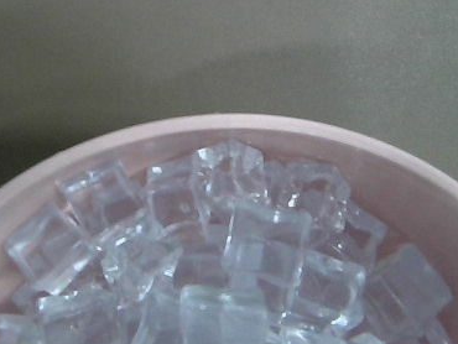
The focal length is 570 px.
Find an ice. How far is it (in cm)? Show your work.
Location: (223, 323)
Opposite edges: (182, 340), (264, 340)
Size in pixels = 264 - 182 = 82 px
True size ≈ 2.5 cm
Depth = focal length * true size / size in pixels = 570 * 2.5 / 82 = 17.4 cm
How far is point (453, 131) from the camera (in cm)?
24.6
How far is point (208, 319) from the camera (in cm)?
17.7
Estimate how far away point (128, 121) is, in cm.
24.3
